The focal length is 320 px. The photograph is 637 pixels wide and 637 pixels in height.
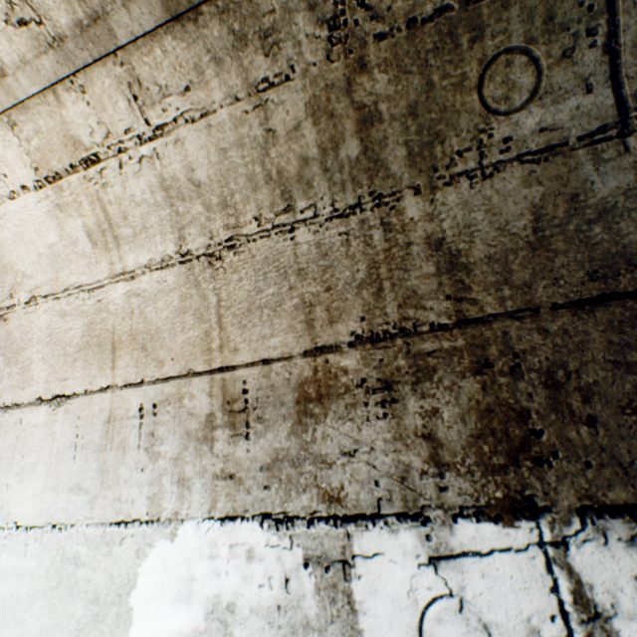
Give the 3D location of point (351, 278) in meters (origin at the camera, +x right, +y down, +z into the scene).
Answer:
(0.08, -0.09, 0.75)

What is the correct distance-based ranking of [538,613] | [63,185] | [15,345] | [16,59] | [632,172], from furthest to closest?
[15,345] > [63,185] > [16,59] > [632,172] > [538,613]

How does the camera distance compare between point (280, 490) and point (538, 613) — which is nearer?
point (538, 613)

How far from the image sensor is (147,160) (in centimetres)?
85

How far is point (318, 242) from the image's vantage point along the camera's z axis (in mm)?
777

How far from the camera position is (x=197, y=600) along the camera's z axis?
658mm

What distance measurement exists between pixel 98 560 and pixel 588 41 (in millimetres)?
1525

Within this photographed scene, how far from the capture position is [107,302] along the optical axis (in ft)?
3.14

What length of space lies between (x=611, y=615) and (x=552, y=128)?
836 mm

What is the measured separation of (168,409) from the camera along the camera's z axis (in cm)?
83

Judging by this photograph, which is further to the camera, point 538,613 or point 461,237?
point 461,237

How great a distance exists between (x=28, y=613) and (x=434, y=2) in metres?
1.64

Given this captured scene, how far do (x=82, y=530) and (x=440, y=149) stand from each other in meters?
1.25

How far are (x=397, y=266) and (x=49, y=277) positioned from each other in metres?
1.08

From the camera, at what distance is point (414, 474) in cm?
61

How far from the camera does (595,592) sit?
0.48 metres

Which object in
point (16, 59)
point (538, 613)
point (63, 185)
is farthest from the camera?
point (63, 185)

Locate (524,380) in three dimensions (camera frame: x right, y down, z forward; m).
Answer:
(0.39, 0.12, 0.60)

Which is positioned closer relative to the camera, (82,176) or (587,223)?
(587,223)

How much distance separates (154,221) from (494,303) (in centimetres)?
89

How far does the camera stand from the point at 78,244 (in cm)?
97

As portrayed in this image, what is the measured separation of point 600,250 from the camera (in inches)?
23.9

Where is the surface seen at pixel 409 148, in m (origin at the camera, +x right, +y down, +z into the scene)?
(0.20, -0.38, 0.71)
